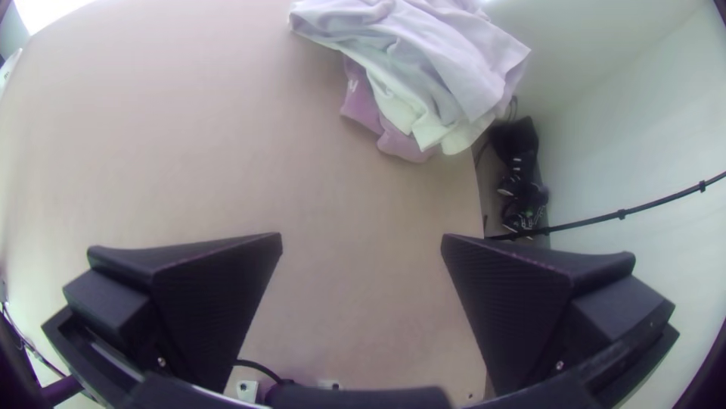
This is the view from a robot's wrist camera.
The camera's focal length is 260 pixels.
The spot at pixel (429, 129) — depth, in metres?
About 0.267 metres.
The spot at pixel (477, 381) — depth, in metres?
About 0.246 metres.
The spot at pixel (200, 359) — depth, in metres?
About 0.047 metres.
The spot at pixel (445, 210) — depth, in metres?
About 0.304 metres.
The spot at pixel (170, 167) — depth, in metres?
About 0.229 metres.
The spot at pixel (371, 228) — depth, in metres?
About 0.274 metres.
